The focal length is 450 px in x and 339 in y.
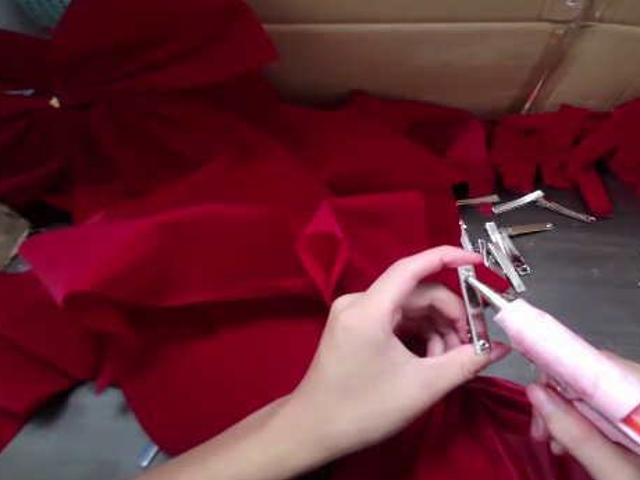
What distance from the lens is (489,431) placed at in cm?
29.2

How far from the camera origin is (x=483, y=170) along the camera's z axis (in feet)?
1.416

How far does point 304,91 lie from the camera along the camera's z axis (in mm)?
434

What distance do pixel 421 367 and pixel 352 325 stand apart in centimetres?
4.4

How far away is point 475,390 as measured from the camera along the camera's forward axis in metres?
0.297

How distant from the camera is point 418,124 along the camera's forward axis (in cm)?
45.9

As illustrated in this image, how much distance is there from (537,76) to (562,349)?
388 millimetres

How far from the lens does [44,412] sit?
363 millimetres

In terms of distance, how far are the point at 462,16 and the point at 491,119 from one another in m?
0.185

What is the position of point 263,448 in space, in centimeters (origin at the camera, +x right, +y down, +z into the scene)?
(-2.1, 12.2, 24.2)

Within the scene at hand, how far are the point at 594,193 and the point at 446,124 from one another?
18.5 cm

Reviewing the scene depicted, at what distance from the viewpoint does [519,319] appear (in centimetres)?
20.7

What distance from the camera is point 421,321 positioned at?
0.274 meters

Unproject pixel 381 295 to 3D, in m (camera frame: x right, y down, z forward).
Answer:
(0.031, 0.034, 0.223)

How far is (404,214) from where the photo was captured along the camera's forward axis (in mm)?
338

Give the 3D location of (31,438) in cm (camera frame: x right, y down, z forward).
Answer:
(-16.7, 15.3, 35.4)
